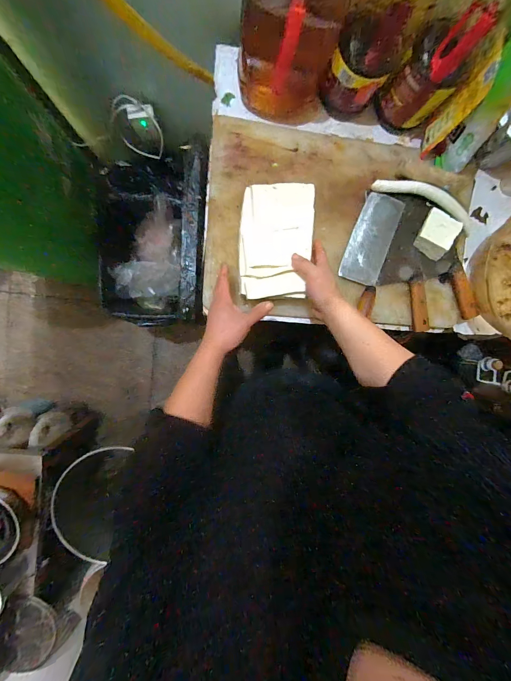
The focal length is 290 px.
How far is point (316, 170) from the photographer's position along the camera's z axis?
0.553 m

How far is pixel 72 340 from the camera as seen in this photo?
1.297 metres

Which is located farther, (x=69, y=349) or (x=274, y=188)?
(x=69, y=349)

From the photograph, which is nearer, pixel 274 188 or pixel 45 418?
pixel 274 188

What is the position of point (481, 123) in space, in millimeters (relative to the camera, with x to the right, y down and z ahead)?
(384, -369, 487)

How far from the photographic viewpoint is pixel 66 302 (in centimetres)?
127.7

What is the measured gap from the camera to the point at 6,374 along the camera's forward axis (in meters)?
1.241

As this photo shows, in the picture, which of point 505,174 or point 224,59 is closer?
point 224,59

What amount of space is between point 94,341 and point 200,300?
974 millimetres

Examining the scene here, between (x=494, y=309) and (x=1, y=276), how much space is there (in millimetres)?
1726

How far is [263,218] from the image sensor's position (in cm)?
49.0

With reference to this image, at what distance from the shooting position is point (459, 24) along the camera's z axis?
40.5cm

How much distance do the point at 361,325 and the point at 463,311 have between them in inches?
13.12

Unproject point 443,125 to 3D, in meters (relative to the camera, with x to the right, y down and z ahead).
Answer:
(0.345, -0.396, 0.525)

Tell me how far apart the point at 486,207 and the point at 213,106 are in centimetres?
61.4

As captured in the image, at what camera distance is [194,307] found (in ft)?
1.859

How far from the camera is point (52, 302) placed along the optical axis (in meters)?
1.266

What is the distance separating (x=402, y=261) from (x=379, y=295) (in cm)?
8.1

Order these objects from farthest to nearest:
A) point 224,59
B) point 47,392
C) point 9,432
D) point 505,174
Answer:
point 47,392 > point 9,432 > point 505,174 > point 224,59

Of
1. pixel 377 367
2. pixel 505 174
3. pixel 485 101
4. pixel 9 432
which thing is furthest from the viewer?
pixel 9 432

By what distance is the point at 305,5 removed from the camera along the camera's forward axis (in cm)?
40.9

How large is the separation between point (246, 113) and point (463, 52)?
349 millimetres

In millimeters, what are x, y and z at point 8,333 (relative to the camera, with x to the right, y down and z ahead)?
(-1072, -29, 1239)
